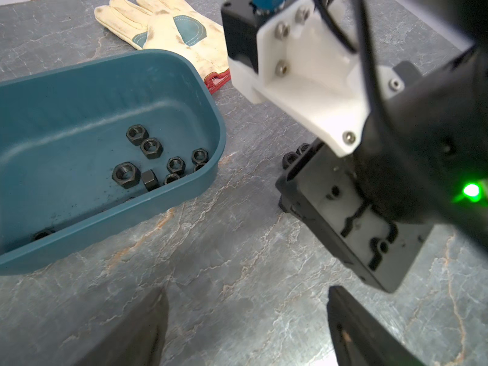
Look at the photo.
Input: Is the teal storage box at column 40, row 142 on the left or right of the gripper as seen in the photo? Return JSON.
Output: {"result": "left"}
Input: What movement along the gripper's own three axes takes its tips to the glove (inches)? Roughly is fine. Return JSON. Count left and up and forward as positive.
Output: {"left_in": 5, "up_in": 6, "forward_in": 13}
Input: How far forward until the jaws are level with the teal storage box (inches)? Roughly is fine. Return JSON.
Output: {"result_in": 7}
